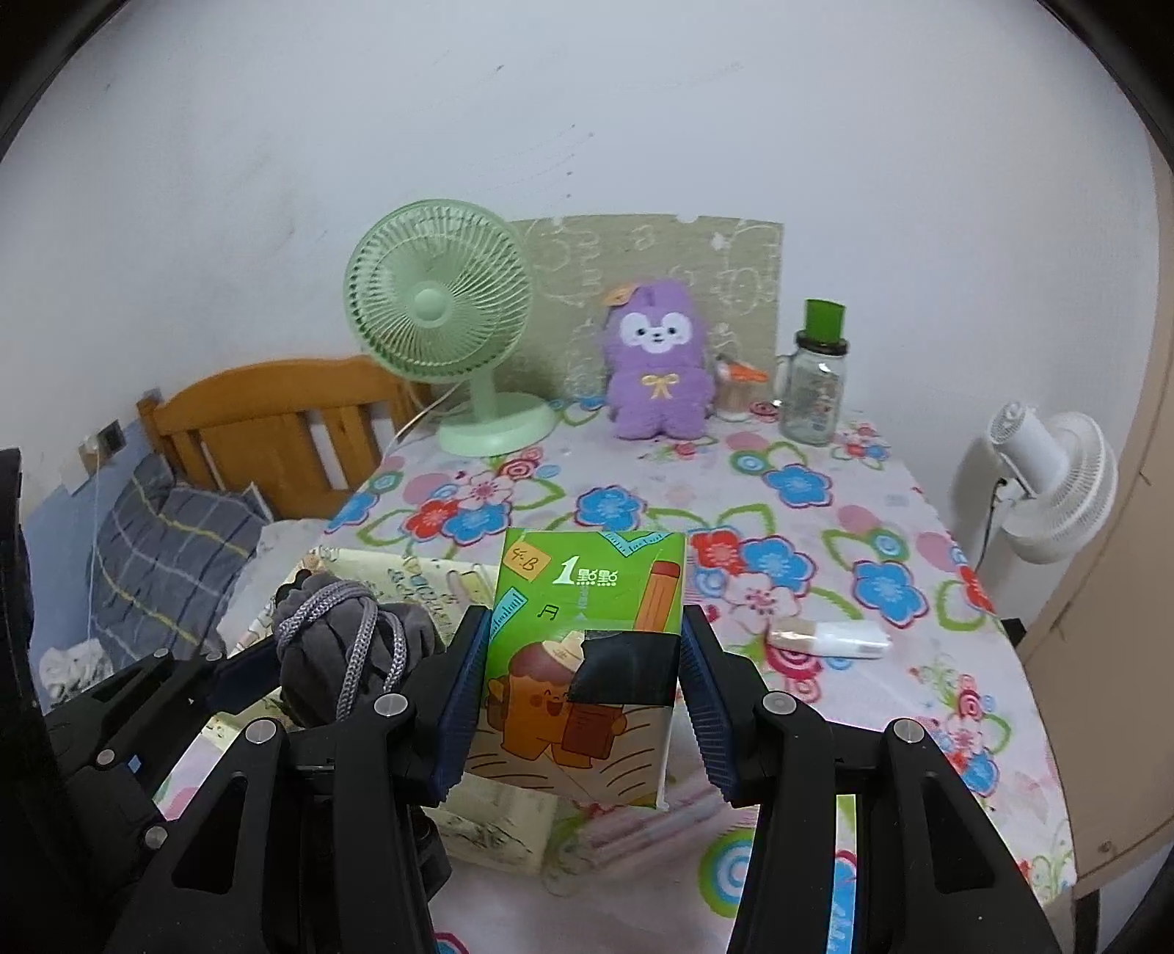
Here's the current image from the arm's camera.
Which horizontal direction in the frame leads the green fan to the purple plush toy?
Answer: right
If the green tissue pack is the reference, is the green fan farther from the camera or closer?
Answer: farther
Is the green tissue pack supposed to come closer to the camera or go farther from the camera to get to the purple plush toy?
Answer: farther
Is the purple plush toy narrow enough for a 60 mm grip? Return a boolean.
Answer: false
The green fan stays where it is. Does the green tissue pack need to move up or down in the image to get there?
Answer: up
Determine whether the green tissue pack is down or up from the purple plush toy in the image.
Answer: down
